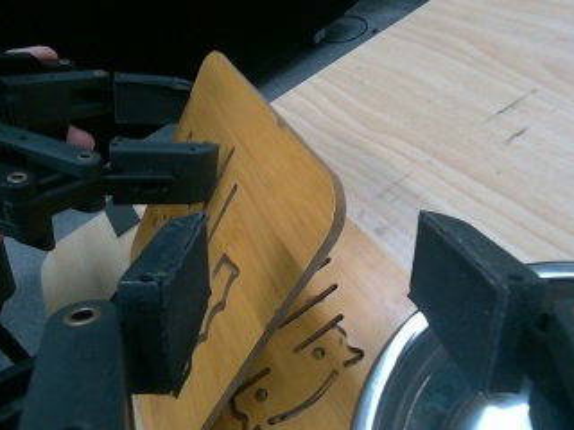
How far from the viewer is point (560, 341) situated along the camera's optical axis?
2.47 inches

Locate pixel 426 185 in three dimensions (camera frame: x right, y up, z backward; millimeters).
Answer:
(80, 17, -226)

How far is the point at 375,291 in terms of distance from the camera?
0.608ft

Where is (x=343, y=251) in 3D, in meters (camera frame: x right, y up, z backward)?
(0.029, -0.019, -0.205)

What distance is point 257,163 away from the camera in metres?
0.14

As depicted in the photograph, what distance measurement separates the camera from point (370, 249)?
0.20m

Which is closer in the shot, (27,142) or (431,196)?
(27,142)

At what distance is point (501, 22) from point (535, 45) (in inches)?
1.69

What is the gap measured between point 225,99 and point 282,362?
0.12m

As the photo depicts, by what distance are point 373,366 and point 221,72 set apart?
0.14 metres

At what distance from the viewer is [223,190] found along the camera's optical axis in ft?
0.50

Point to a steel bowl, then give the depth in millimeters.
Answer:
[438, 377], 137 millimeters

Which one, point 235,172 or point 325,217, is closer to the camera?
point 325,217

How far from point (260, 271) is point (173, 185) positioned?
0.05 metres

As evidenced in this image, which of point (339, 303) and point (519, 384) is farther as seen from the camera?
point (339, 303)

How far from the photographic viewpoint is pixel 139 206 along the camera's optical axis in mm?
295

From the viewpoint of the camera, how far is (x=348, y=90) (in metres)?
0.31

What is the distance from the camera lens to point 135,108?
203 millimetres
